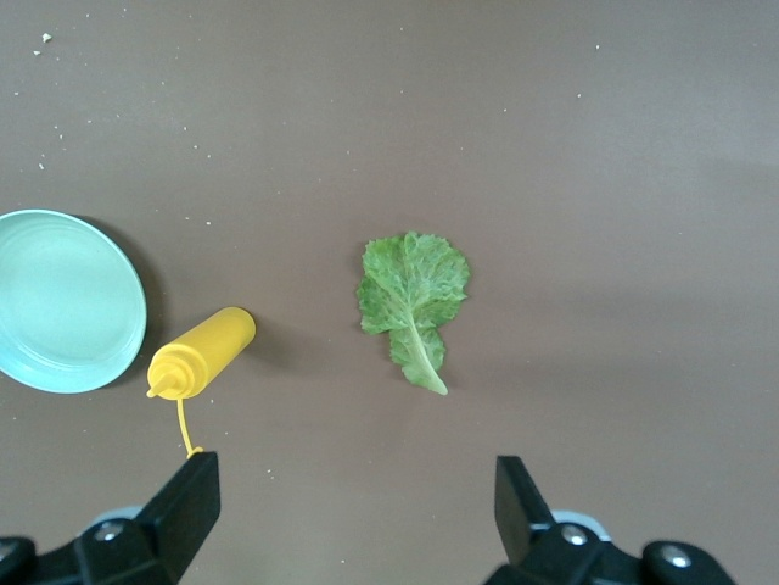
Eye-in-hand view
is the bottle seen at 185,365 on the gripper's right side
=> nope
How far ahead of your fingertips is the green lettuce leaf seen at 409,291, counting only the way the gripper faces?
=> approx. 0.325 metres
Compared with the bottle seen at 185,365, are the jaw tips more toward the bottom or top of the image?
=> bottom
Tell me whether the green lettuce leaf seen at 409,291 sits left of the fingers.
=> nope
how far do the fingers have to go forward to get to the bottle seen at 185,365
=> approx. 0.207 metres
